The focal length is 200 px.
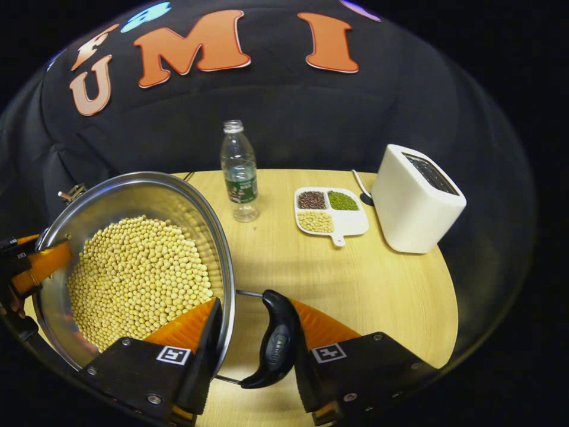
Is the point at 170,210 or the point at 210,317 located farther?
the point at 170,210

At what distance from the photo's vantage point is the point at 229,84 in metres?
0.405

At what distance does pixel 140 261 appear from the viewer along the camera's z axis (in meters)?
0.159

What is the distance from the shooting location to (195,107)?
448 mm

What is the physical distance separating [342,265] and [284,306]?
0.238m

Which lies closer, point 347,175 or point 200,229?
point 200,229

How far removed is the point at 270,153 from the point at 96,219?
0.543 metres

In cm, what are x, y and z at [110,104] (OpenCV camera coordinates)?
(-58.2, -46.4, 34.4)

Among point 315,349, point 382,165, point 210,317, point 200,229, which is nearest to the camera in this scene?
point 315,349

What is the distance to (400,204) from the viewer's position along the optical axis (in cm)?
30.3

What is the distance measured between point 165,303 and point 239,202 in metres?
0.261

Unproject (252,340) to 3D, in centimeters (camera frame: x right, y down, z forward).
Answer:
(-3.7, 21.7, 22.5)

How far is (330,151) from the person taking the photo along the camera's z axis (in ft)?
1.984

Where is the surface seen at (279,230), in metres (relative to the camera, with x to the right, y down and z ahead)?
(-0.010, 0.040, 0.395)

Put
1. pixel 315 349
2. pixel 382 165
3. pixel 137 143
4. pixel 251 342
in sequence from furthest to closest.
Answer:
pixel 137 143 > pixel 382 165 > pixel 251 342 > pixel 315 349

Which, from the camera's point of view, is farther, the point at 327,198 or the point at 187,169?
the point at 187,169

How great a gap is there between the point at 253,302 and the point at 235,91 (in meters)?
0.585

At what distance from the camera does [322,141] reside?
577mm

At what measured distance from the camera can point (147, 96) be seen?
0.376 m

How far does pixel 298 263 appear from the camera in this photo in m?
0.332

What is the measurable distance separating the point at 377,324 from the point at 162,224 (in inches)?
13.90

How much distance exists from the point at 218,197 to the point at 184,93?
0.387m

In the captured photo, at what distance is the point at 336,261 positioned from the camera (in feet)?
1.078
